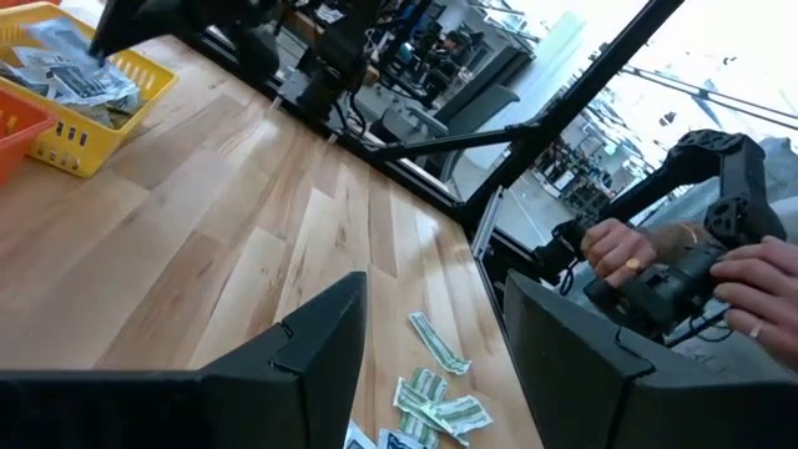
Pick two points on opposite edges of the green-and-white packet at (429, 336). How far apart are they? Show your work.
True size ≈ 8.5 cm
Edge pixels: (409, 316), (464, 372)
Size in the image = √((464 - 409)² + (372 - 316)²) = 78 px
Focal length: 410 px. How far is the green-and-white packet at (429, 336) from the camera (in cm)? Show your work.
Distance = focal length × true size / size in the image = 410 × 8.5 / 78 = 44.7 cm
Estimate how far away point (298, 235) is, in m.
0.44
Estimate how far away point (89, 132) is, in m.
0.28
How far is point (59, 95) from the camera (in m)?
0.30
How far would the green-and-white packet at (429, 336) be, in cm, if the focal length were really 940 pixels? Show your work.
Distance = focal length × true size / size in the image = 940 × 8.5 / 78 = 102.4 cm
